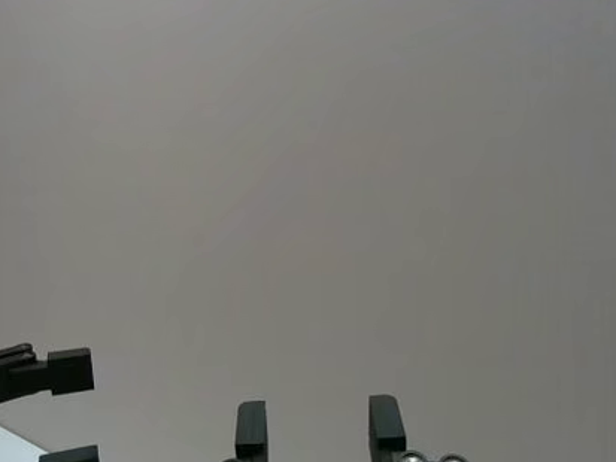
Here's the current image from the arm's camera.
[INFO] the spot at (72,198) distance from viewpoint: 57.0 cm
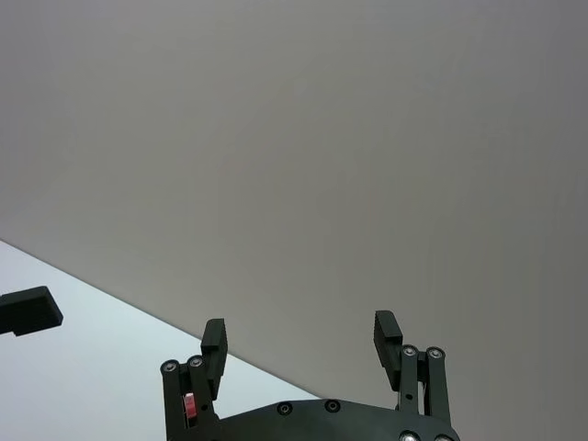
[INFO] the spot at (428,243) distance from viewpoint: 29.5 cm
